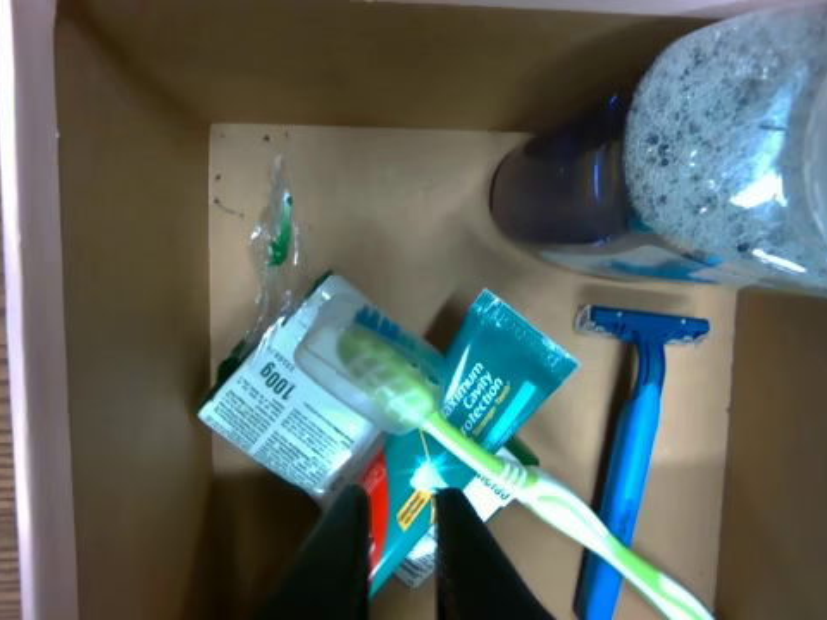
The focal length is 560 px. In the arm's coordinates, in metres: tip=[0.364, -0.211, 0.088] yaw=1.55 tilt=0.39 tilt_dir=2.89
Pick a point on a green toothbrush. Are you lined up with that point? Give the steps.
Green toothbrush: pixel (395, 393)
Where the gripper would land: (385, 430)
Error right in the image ≈ 0.003 m
Error up in the image ≈ 0.010 m
Image right, in the arm's axes = (cos(yaw), sin(yaw)) = (cos(1.55), sin(1.55)) = (0.021, 1.000)
Image up, in the arm's axes = (-sin(yaw), cos(yaw)) = (-1.000, 0.021)
Move = error right × image right + error up × image up = 0.003 × (0.021, 1.000) + 0.010 × (-1.000, 0.021) = (-0.010, 0.003) m
Target = tip + move = (0.364, -0.211) + (-0.010, 0.003) = (0.354, -0.208) m
Distance to move = √((-0.010)² + 0.003²) = 0.010 m
Lined up (within 0.02 m)? 0.010 < 0.02, so yes
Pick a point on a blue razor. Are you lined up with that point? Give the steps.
Blue razor: pixel (648, 329)
Where the gripper would land: (385, 430)
Error right in the image ≈ 0.088 m
Error up in the image ≈ 0.022 m
Image right, in the arm's axes = (cos(yaw), sin(yaw)) = (cos(1.55), sin(1.55)) = (0.021, 1.000)
Image up, in the arm's axes = (-sin(yaw), cos(yaw)) = (-1.000, 0.021)
Move = error right × image right + error up × image up = 0.088 × (0.021, 1.000) + 0.022 × (-1.000, 0.021) = (-0.020, 0.088) m
Target = tip + move = (0.364, -0.211) + (-0.020, 0.088) = (0.344, -0.123) m
Distance to move = √((-0.020)² + 0.088²) = 0.090 m
Lined up (within 0.02 m)? 0.090 ≥ 0.02, so no
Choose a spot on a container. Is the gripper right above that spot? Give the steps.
Container: pixel (161, 93)
Where the gripper would land: (385, 430)
Error right in the image ≈ -0.054 m
Error up in the image ≈ 0.083 m
Image right, in the arm's axes = (cos(yaw), sin(yaw)) = (cos(1.55), sin(1.55)) = (0.021, 1.000)
Image up, in the arm's axes = (-sin(yaw), cos(yaw)) = (-1.000, 0.021)
Move = error right × image right + error up × image up = -0.054 × (0.021, 1.000) + 0.083 × (-1.000, 0.021) = (-0.084, -0.052) m
Target = tip + move = (0.364, -0.211) + (-0.084, -0.052) = (0.280, -0.263) m
Distance to move = √((-0.084)² + (-0.052)²) = 0.099 m
Lined up (within 0.02 m)? 0.099 ≥ 0.02, so no
